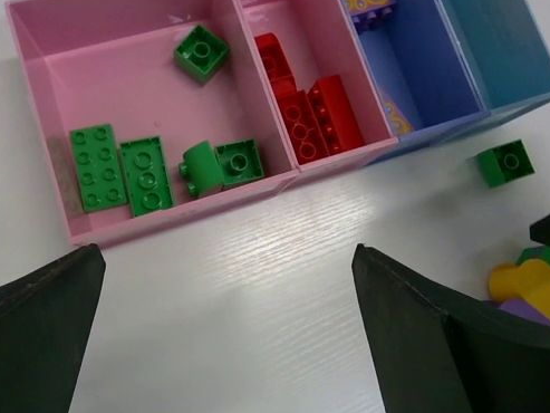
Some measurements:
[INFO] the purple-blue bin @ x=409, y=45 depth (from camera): 374 mm
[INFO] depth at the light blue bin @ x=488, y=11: 384 mm
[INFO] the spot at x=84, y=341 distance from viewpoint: 130 mm
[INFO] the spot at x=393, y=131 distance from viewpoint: 305 mm
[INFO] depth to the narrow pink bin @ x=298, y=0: 371 mm
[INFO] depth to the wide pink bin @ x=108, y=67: 344 mm
